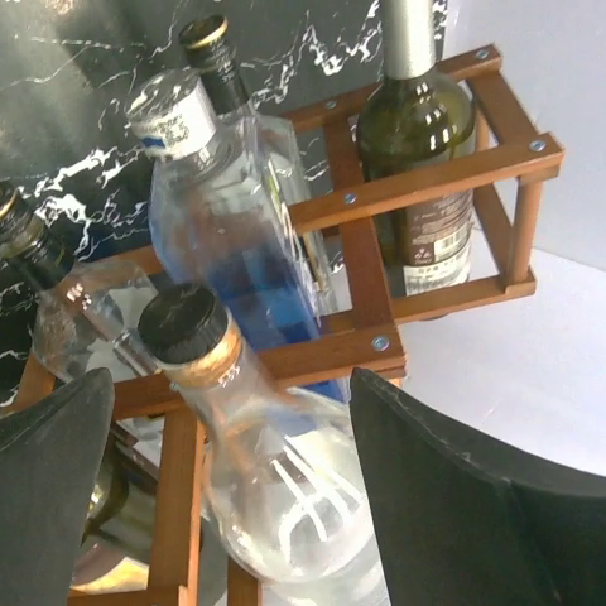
1. If you push the green wine bottle at (412, 126) sideways from its right side, as seen from the camera, does it move toward the gripper or away from the gripper?
Toward the gripper.
2. Suppose two copies of the black cap at (183, 323) slid sideways at the same speed in opposite directions. Which way, left or right, is the one that exits the photo first going?
Left.
3. Slicing the image top to bottom at a point between the black cap at (183, 323) and the green wine bottle at (412, 126), would the green wine bottle at (412, 126) be in the left or right half?
Right.
4. Would `dist(the green wine bottle at (412, 126)) > dist(the black cap at (183, 323))` evaluate to true, with dist measured from the camera?
Yes.
5. In a depth image where larger numbers mean farther from the camera, which would have the smaller value, the black cap at (183, 323) or the green wine bottle at (412, 126)?
The black cap.
